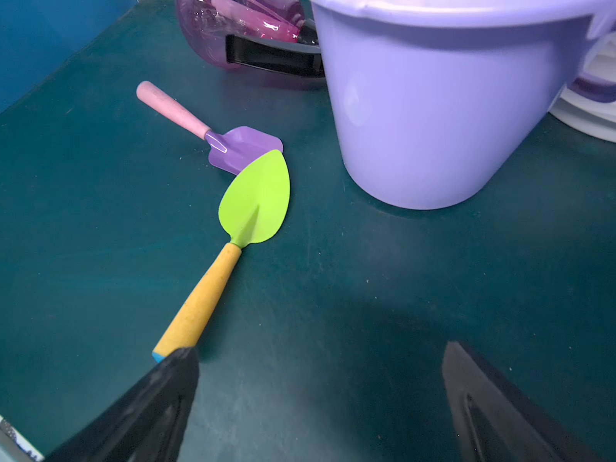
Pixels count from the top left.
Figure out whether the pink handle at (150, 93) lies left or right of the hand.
Left
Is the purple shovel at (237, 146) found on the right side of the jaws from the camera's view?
No
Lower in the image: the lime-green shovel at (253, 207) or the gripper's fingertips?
The gripper's fingertips
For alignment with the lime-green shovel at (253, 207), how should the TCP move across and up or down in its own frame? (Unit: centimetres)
Left by 6.7 centimetres, down by 2.6 centimetres
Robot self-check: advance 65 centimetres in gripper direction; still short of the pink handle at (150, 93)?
No
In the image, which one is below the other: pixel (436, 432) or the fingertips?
Pixel (436, 432)
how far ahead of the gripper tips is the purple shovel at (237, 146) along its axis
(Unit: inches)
10.9 inches
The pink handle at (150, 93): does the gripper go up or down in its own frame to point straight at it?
Up
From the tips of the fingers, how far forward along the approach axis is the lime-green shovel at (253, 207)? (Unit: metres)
0.197 metres
